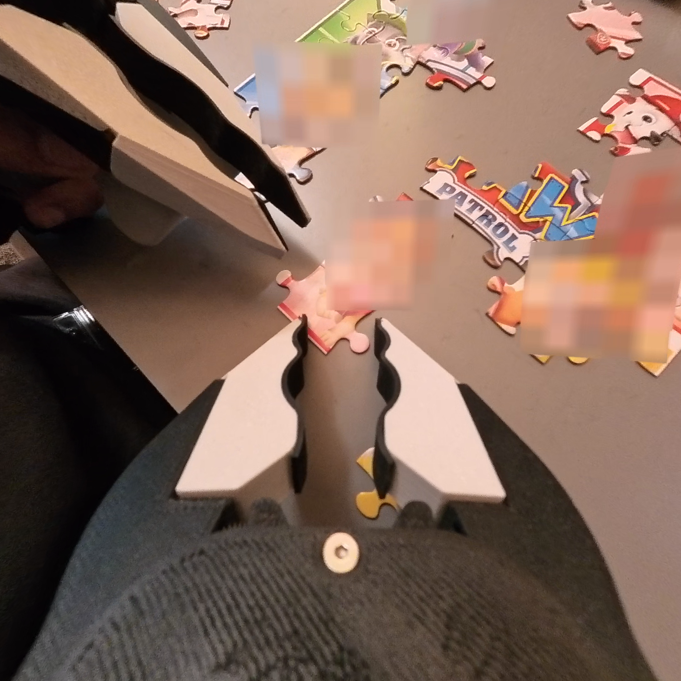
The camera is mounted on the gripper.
[request] What's the z-distance of the spot at pixel 587,15 from the camera (cm)? No need to be exact. Say it as you would aloud.
[reply] Twenty-one centimetres.
[request] Find the depth of the spot at pixel 460,369. Give it in cm. No need to be exact. Say it as you would aloud.
[reply] Fifteen centimetres.
[request] Which is at less depth: the spot at pixel 225,266 or the spot at pixel 552,368?
[reply] The spot at pixel 552,368.
[request] From the camera, how far is the spot at pixel 313,305 (cm)? No need to be exact. Say it as you would aloud.
[reply] Sixteen centimetres.
[request] Work out how far the spot at pixel 236,12 is from the camera's viewpoint. Give it in cm. No need to be exact. Say it as you would aloud.
[reply] Twenty-three centimetres.
[request] Is the separation between the spot at pixel 552,507 and the camera under 4 centimetres? Answer yes or no.
[reply] No.
[request] Using depth, how far is the spot at pixel 313,305 from the spot at pixel 460,369 (cm)? No need to be exact. Say it as you would aloud.
[reply] Eight centimetres.
